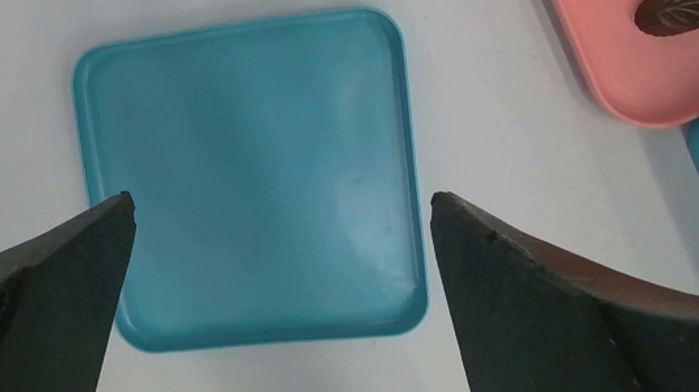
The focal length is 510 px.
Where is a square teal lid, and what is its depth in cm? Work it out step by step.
Location: (257, 142)
Edges: (233, 25), (268, 341)
Apparent span = √((268 - 233)² + (341 - 25)²) = 318 px
Physical span ≈ 19.1 cm
Depth = focal length × physical span / apparent span = 510 × 19.1 / 318 = 30.6 cm
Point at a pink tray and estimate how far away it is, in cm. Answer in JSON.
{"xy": [641, 76], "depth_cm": 26.9}
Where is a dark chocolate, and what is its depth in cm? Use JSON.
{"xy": [668, 12], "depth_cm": 25.2}
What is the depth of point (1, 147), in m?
0.311
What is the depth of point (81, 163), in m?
0.308
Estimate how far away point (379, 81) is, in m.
0.284
